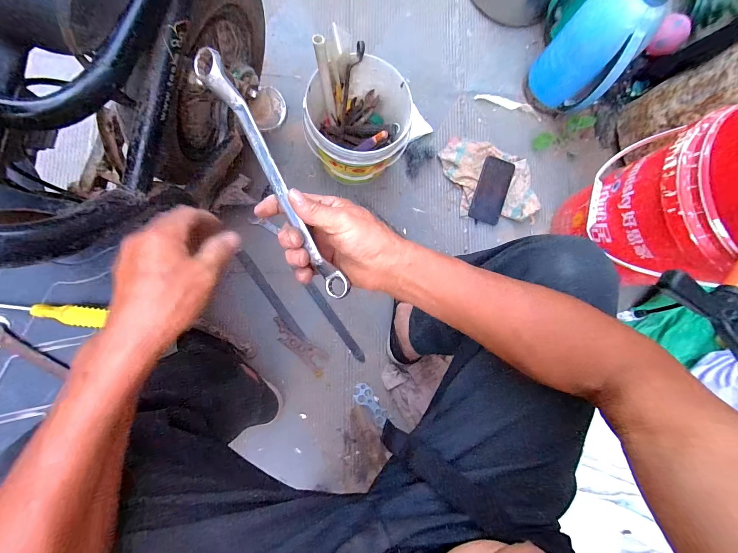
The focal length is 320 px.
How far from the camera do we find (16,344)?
0.411 m

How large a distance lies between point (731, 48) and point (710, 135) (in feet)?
1.180

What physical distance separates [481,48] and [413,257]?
891 mm

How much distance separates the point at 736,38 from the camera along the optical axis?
0.647 m

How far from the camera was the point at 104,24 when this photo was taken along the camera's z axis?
282 millimetres

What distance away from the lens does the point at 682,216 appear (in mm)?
501

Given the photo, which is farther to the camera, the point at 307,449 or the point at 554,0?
the point at 554,0

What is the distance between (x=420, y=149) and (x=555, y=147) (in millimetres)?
409

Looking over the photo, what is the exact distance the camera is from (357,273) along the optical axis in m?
0.306

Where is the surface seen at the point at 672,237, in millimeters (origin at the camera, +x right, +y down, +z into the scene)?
(495, -64, 521)

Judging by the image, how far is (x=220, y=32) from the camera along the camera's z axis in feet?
1.684

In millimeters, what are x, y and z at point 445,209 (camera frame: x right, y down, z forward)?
(193, -170, 806)

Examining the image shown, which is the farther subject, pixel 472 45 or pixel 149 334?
pixel 472 45

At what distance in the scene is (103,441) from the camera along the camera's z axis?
219 mm

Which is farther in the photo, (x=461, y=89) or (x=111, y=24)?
(x=461, y=89)

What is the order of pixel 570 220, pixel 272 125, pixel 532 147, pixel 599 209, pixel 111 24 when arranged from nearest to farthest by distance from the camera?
pixel 111 24
pixel 272 125
pixel 599 209
pixel 570 220
pixel 532 147

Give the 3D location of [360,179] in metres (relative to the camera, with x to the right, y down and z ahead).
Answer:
(-0.018, -0.213, 0.700)

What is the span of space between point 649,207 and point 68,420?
80.7cm

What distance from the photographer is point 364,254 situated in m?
0.289

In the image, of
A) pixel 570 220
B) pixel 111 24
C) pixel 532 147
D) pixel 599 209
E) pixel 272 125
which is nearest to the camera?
pixel 111 24

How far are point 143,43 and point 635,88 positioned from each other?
1.202 m

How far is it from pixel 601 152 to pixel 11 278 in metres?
1.310

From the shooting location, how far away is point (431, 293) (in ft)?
0.953
